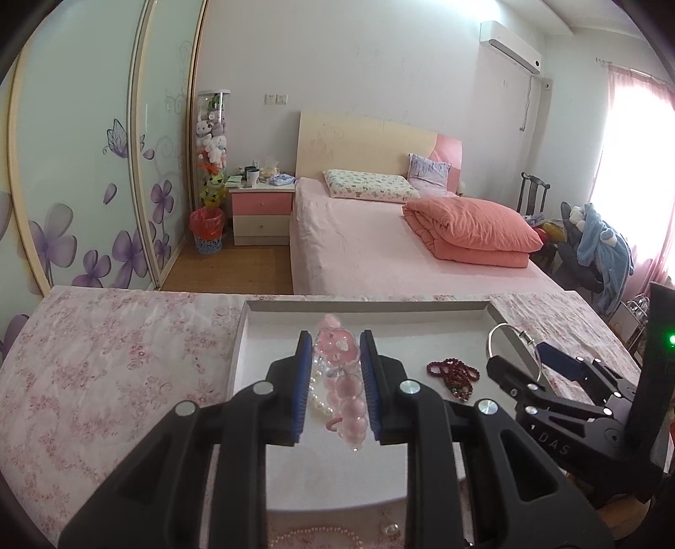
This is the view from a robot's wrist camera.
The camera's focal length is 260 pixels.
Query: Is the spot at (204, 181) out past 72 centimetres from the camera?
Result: yes
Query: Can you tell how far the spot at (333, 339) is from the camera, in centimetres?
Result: 12.2 centimetres
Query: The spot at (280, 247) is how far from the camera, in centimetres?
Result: 189.9 centimetres
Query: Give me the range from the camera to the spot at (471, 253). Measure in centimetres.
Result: 111.1 centimetres
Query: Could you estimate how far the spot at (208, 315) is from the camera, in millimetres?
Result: 284 millimetres
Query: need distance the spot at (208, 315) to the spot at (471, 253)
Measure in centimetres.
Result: 115.7 centimetres
